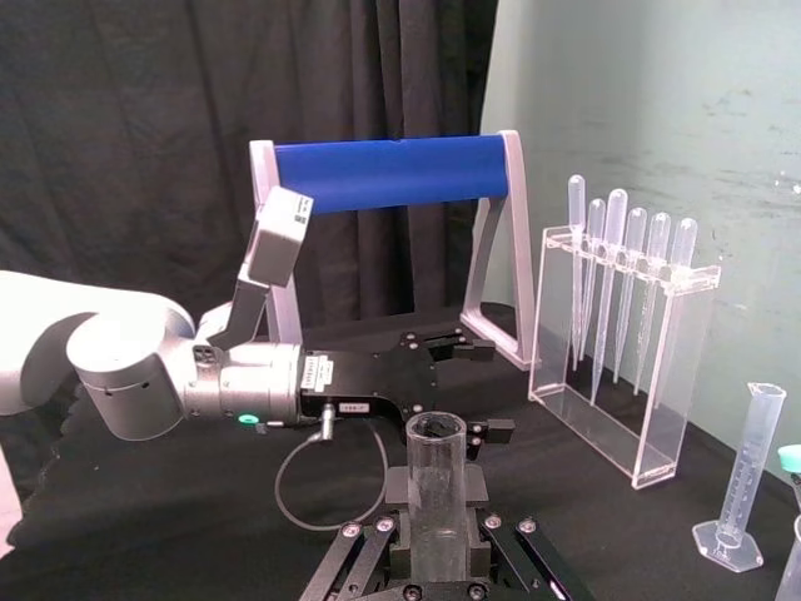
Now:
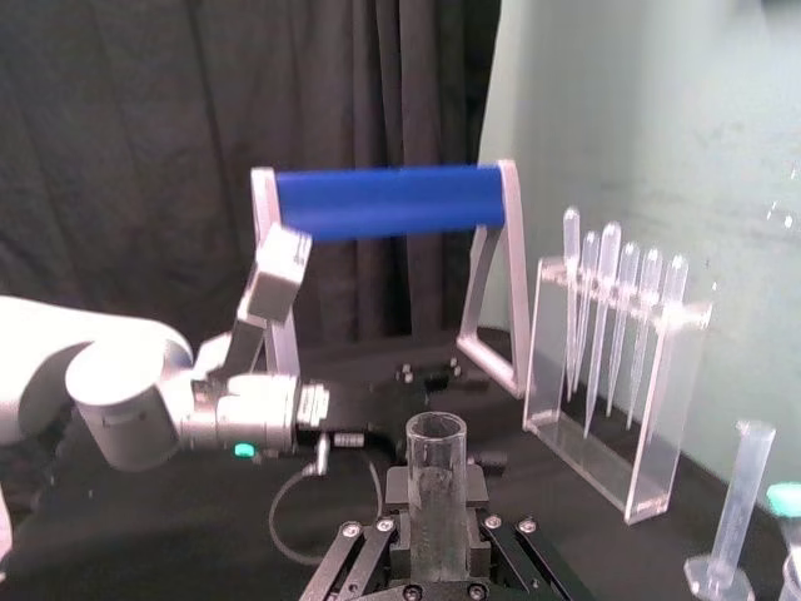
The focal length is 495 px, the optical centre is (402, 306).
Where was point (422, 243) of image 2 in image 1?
[424, 220]
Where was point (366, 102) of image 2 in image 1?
[364, 77]
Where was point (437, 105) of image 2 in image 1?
[437, 79]
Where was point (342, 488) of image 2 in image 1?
[348, 458]
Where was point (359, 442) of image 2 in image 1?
[365, 410]
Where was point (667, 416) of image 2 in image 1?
[675, 383]
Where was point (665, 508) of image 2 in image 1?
[672, 474]
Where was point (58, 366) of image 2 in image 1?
[59, 337]
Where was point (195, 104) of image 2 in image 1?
[192, 83]
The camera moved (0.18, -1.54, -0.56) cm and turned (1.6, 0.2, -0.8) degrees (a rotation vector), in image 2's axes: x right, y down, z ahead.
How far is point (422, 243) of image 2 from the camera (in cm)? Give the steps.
In image 1: (424, 220)
Lens distortion: small
Without the rotation = (424, 220) rotated by (-1.6, -0.2, 0.8) degrees = (423, 234)
Disparity in y = 234 - 243 = -9 px, too small to triangulate
Depth ≈ 93.5 cm
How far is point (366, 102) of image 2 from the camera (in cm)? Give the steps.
In image 1: (364, 77)
Lens distortion: small
Without the rotation = (364, 77) rotated by (-1.6, -0.2, 0.8) degrees = (366, 93)
Disparity in y = 93 - 102 = -9 px, too small to triangulate
Depth ≈ 100.3 cm
